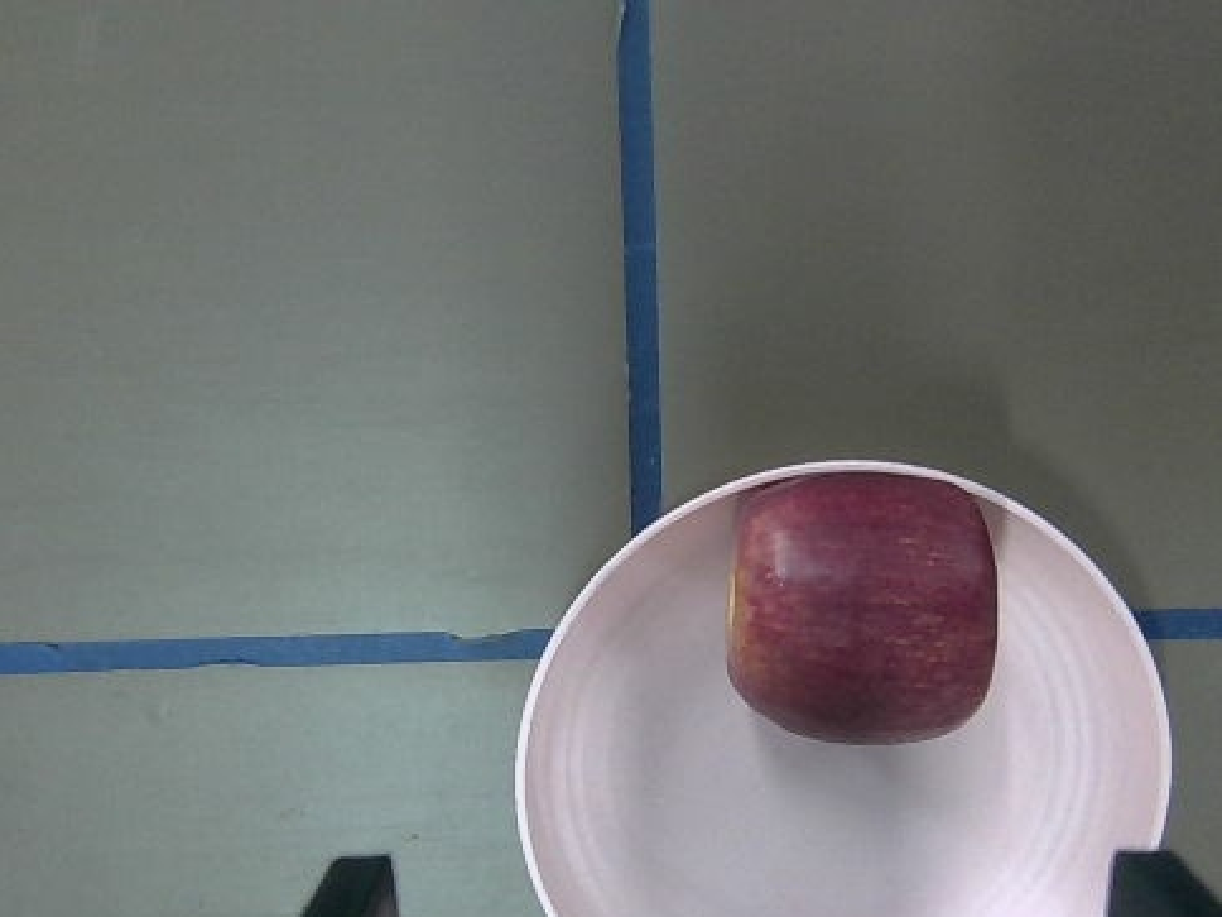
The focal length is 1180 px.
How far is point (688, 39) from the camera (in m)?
0.340
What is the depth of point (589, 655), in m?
0.358
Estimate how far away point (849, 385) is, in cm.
35.9
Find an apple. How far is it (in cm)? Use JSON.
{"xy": [864, 569], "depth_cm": 29.2}
